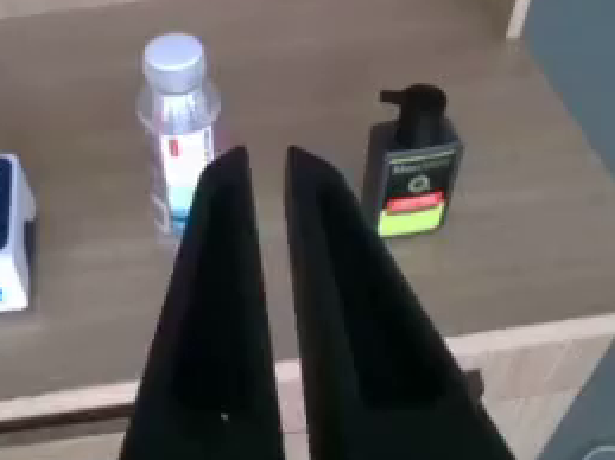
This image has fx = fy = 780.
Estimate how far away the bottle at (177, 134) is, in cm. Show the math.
True size ~ 4.4 cm
Edge pixels: (145, 131), (211, 138)
Size in pixels = sqrt((211 - 145)**2 + (138 - 131)**2) = 66 px
Depth = focal length * true size / size in pixels = 780 * 4.4 / 66 = 52.0 cm
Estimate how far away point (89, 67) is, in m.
0.799
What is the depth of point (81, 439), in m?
0.635
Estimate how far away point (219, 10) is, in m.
0.852
